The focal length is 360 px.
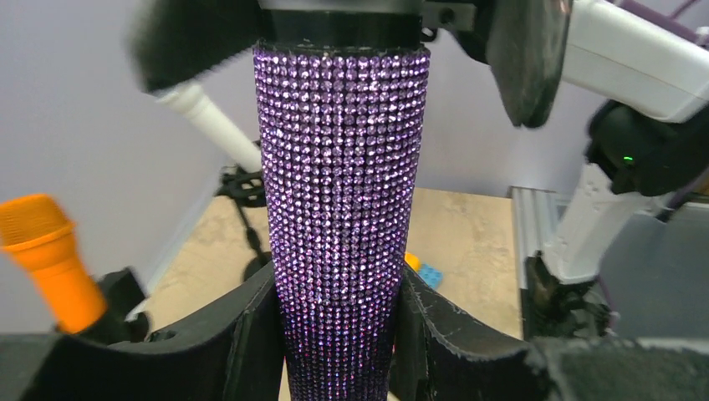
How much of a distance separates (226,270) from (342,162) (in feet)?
2.407

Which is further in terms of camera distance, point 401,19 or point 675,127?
point 675,127

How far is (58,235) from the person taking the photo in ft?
0.941

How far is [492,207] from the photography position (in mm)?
812

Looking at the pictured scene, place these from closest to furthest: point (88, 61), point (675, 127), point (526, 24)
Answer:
point (526, 24), point (675, 127), point (88, 61)

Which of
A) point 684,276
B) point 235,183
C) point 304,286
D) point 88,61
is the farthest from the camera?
point 684,276

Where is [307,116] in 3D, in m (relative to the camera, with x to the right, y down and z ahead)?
(-0.010, -0.017, 0.070)

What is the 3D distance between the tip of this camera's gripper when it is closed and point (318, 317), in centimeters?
5.7

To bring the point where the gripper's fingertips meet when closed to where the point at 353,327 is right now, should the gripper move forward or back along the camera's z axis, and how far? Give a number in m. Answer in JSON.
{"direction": "back", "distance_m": 0.054}

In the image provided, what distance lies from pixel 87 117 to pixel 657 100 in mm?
749

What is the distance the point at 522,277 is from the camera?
68.9cm

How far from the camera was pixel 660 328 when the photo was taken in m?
0.602

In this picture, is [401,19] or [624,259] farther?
[624,259]

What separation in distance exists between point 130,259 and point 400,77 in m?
0.786

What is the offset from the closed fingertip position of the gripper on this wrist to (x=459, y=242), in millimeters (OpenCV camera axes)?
(216, 58, 604)

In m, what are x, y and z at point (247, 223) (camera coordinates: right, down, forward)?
(-0.187, 0.033, 0.596)

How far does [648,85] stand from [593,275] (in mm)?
294

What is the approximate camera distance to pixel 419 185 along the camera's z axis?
0.903 m

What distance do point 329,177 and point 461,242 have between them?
717mm

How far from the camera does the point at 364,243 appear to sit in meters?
0.083

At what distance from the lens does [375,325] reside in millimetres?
78

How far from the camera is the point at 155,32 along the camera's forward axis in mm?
77

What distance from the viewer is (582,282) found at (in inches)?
19.16

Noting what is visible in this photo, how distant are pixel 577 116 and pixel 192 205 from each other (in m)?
0.851

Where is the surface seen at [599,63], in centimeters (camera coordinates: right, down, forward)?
(17.8, -10.5, 26.5)

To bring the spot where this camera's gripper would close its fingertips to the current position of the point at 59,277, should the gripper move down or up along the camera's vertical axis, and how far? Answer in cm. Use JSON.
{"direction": "down", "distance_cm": 3.7}
